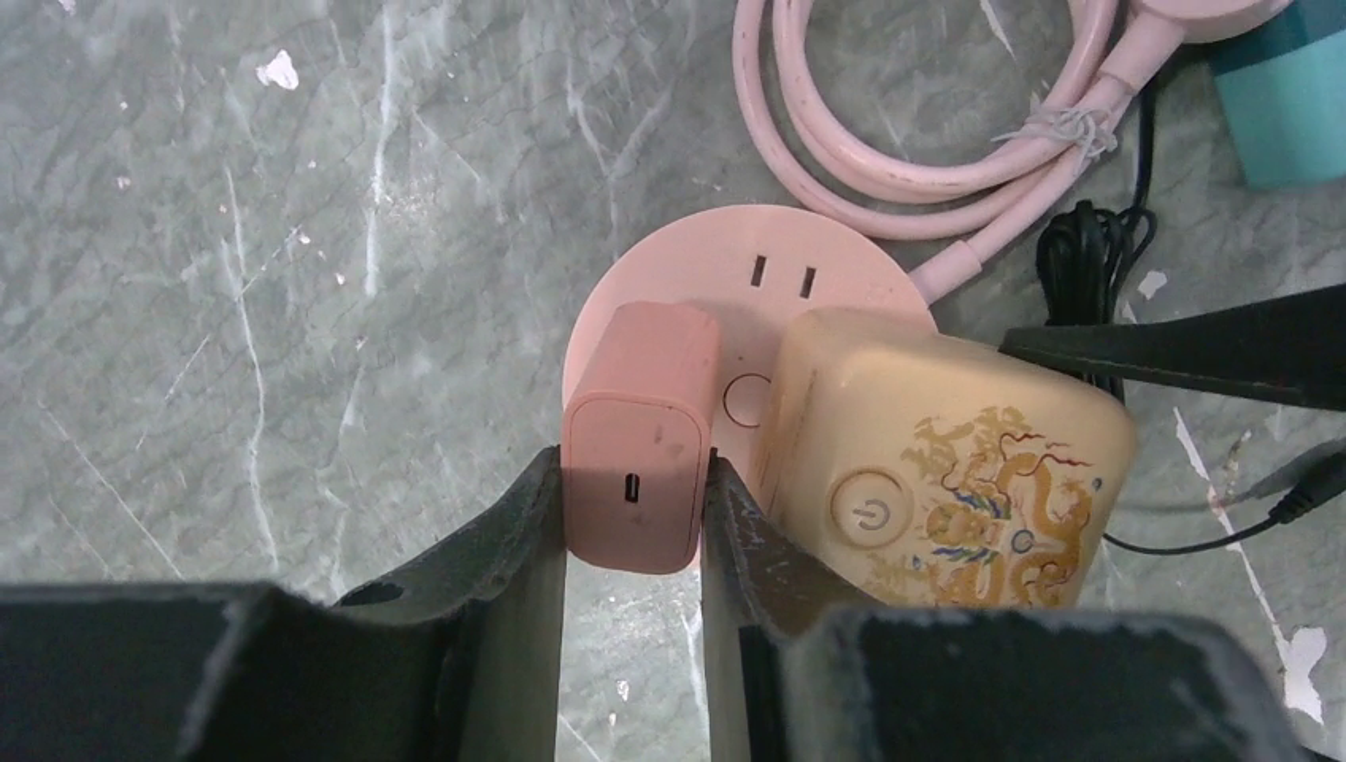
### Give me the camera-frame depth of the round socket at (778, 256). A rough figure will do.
178 millimetres.

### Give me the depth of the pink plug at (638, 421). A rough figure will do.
125 millimetres.

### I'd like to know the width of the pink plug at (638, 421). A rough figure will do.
27 millimetres.

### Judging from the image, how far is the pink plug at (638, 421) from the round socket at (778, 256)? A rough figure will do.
75 millimetres.

